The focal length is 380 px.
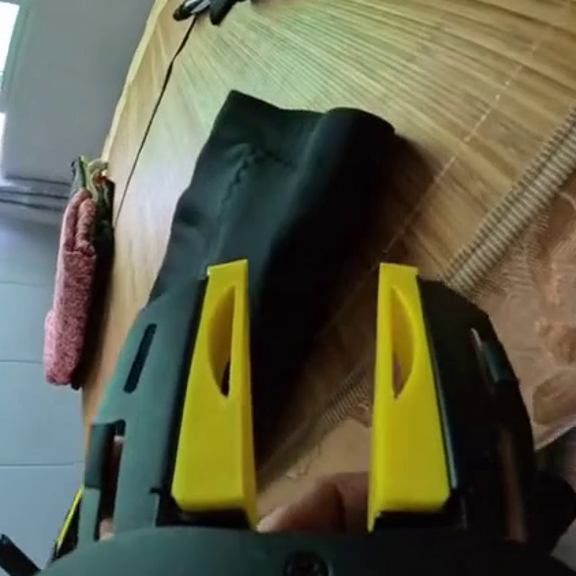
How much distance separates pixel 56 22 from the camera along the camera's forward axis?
1803mm

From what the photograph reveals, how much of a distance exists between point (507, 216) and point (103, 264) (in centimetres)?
111.3

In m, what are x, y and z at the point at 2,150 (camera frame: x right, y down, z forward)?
(-2.129, -0.996, 2.273)

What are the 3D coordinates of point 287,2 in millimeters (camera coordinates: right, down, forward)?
(-6, -341, 383)

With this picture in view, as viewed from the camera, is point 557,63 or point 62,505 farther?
point 62,505

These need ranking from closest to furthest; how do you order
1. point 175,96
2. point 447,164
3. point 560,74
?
1. point 560,74
2. point 447,164
3. point 175,96

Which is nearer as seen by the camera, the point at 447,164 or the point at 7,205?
the point at 447,164

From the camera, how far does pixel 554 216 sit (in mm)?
151

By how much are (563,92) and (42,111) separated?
2964mm

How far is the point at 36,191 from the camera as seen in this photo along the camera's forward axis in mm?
2531

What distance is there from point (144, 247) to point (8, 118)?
2.454 meters

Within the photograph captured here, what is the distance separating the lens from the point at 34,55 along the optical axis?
1.898 meters

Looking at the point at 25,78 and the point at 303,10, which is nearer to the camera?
the point at 303,10

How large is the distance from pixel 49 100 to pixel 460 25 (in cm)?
283.7

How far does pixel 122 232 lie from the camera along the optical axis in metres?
0.974

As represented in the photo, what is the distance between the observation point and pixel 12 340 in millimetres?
2027

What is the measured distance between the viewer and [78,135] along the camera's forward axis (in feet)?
7.851

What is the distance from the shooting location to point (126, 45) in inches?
80.78

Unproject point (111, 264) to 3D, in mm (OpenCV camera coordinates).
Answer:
(-527, -70, 1071)

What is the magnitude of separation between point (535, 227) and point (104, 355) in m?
1.139

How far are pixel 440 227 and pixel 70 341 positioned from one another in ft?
4.316

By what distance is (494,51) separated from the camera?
0.562ft

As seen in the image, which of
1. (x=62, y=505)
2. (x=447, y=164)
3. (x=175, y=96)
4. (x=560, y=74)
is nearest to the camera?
(x=560, y=74)
